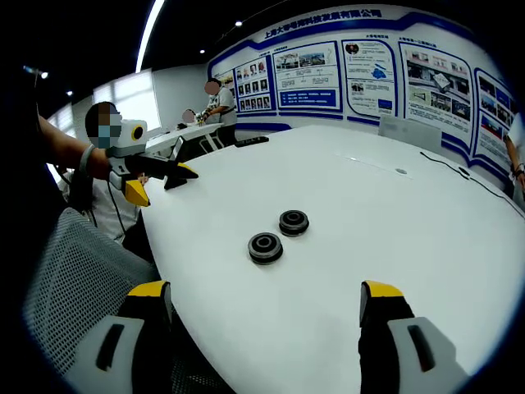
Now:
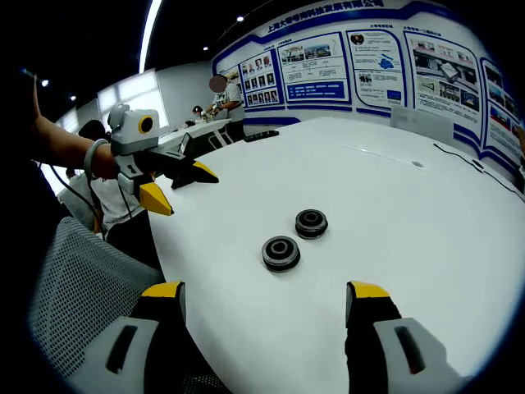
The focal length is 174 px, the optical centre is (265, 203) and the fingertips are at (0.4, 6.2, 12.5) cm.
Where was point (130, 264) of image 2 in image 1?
[126, 256]
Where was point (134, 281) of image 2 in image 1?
[130, 272]
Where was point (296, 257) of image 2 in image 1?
[279, 251]
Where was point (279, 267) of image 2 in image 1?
[263, 259]
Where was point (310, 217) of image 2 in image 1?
[292, 216]
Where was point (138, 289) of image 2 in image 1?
[133, 279]
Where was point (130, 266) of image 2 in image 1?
[126, 258]
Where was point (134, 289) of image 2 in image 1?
[130, 279]
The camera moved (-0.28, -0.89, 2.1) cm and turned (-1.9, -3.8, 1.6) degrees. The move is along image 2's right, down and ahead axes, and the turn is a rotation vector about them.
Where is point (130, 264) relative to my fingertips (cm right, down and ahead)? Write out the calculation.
Same point in image 1: (126, 256)
Lens distortion: too large to triangulate
Estimated depth ≈ 16.4 cm
Right of the camera ≈ -17.4 cm
Down from the camera ≈ 7.9 cm
Offset = (right, down, depth) - fingertips = (-17.4, 7.9, 16.4) - (0.4, 6.2, 12.5) = (-17.8, 1.7, 3.9) cm
Between the fingers? no
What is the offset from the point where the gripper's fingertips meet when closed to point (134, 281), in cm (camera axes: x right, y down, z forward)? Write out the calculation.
Same point in image 1: (130, 272)
Lens distortion: too large to triangulate
Estimated depth ≈ 15.1 cm
Right of the camera ≈ -15.9 cm
Down from the camera ≈ 9.6 cm
Offset = (right, down, depth) - fingertips = (-15.9, 9.6, 15.1) - (0.4, 6.2, 12.5) = (-16.3, 3.4, 2.6) cm
Between the fingers? no
